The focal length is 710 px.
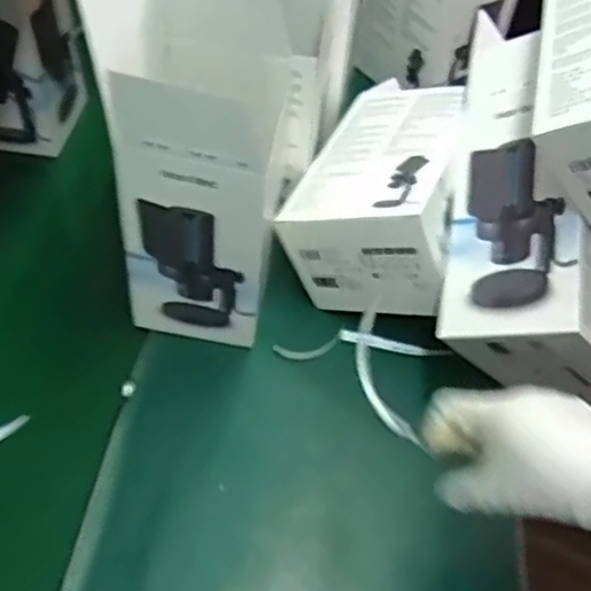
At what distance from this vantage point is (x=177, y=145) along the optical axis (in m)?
0.50

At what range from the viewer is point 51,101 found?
806 millimetres

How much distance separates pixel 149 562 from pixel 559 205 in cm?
42.4

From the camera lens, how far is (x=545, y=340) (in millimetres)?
544

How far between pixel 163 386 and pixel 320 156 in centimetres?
27.4

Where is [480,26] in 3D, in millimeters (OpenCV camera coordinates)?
(195, -283, 720)

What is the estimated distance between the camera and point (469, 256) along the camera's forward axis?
59.5cm

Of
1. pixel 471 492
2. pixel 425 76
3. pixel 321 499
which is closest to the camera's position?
pixel 471 492

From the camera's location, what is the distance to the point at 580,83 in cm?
47.9

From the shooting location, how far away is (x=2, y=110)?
817mm

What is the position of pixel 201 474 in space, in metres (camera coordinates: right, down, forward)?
(-0.079, 0.150, 0.620)

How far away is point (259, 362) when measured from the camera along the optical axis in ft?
2.26

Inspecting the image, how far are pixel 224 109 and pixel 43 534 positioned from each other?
30.09 inches

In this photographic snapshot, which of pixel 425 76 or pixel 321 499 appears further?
pixel 425 76

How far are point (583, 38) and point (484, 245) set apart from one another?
0.18 meters

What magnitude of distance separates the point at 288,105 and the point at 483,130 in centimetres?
18.1

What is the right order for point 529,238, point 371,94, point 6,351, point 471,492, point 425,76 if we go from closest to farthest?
point 471,492, point 529,238, point 371,94, point 425,76, point 6,351

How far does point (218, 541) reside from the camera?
590 millimetres

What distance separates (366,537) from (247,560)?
0.10 metres

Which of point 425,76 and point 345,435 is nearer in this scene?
point 345,435

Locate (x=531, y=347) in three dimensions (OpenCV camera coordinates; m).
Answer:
(0.186, 0.040, 0.559)

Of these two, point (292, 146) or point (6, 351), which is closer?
point (292, 146)

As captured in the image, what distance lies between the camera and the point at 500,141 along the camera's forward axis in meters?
0.61
